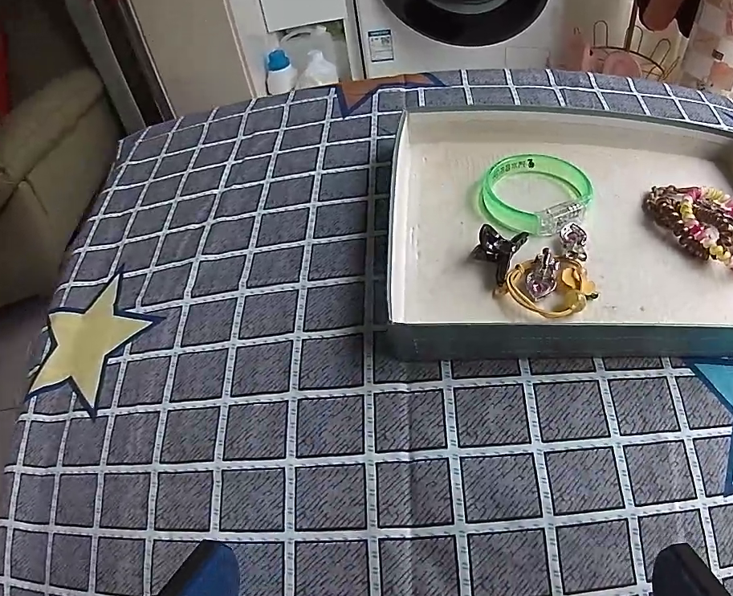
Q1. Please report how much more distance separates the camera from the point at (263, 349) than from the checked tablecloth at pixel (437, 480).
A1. 0.068 m.

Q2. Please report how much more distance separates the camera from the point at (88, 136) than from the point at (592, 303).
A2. 0.831 m.

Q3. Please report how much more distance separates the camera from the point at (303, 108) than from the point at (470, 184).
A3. 0.107 m.

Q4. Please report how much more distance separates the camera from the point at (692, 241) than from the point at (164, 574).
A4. 0.059 m.

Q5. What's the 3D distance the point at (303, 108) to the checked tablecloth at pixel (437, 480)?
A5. 0.375 m.

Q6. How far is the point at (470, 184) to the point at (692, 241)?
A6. 0.162 m.

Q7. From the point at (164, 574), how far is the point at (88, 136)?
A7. 1.229 m.

